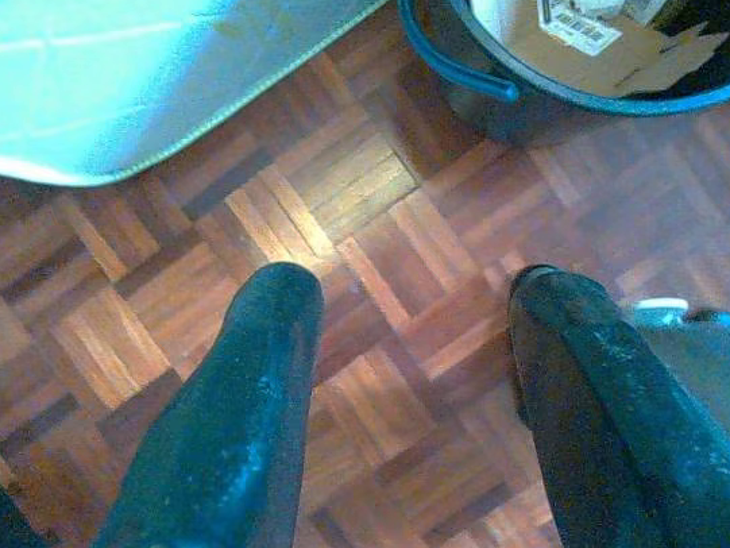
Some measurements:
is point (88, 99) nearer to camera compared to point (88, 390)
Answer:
yes
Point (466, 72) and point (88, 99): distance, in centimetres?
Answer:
Around 28.2 centimetres.
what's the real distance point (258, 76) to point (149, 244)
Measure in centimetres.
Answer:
I get 22.5 centimetres.
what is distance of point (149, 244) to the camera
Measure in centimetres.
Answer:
62.2 centimetres, roughly.
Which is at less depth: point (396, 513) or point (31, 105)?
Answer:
The nearer one is point (31, 105).
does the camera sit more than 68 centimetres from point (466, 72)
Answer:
no
